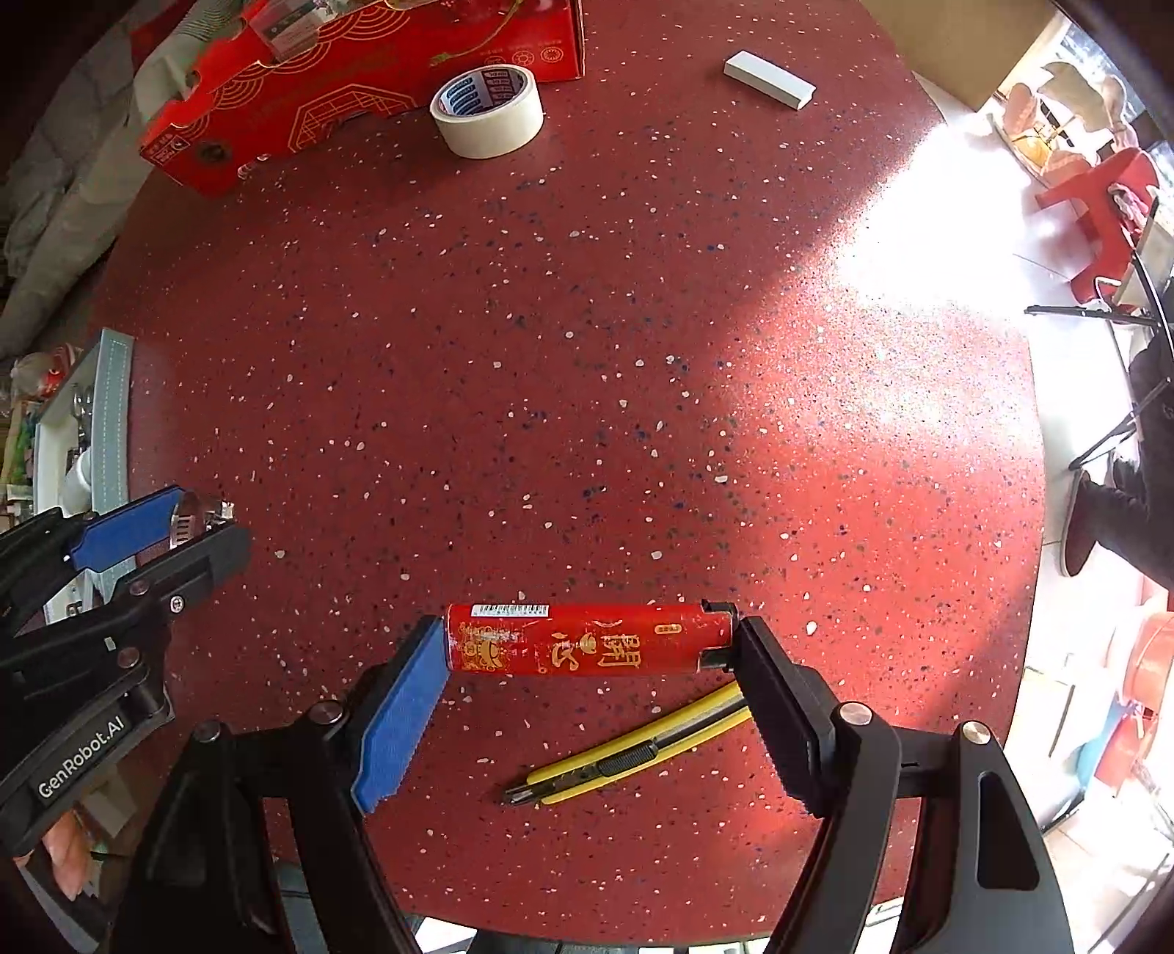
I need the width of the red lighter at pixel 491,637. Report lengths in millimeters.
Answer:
18 millimeters
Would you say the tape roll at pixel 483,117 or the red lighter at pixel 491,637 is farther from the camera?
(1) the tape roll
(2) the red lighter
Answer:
(1)
